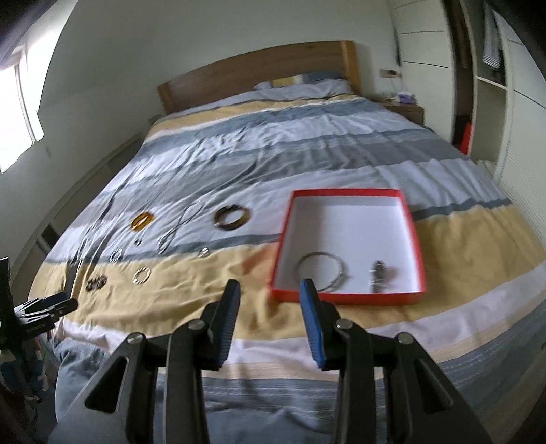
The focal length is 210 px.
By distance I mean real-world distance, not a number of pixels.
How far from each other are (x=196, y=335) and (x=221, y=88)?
2008mm

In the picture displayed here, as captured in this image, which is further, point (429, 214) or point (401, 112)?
point (401, 112)

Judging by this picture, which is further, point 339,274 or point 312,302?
point 339,274

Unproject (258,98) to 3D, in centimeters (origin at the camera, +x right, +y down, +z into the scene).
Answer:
(-9.0, -97.8, 134.7)

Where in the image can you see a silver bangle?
[321, 272]

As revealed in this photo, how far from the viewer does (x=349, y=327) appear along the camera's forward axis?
0.070m

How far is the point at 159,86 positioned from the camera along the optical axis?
58.23 inches

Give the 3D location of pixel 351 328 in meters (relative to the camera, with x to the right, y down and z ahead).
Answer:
(0.031, 0.038, 0.070)

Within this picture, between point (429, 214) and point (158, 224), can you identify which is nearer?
point (429, 214)

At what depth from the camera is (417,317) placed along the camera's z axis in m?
0.203

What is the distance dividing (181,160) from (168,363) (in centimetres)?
90.5

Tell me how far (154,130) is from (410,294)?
185.4cm

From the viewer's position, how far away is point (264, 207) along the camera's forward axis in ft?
1.435

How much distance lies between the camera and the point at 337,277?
0.286 metres

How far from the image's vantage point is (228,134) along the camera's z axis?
0.952 meters

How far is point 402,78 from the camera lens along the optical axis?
131.7 cm

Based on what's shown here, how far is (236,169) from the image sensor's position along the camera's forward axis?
0.603 metres

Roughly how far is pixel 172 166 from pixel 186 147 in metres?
0.232
